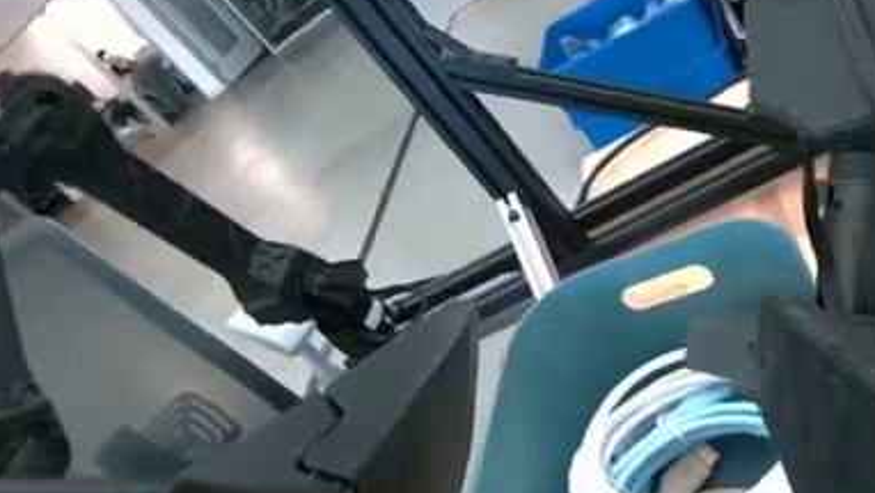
Current distance from fingertips to the teal bin at pixel (589, 340)?
[A] 14.4 inches
[B] 59.6 inches
[C] 29.3 inches
Answer:
A
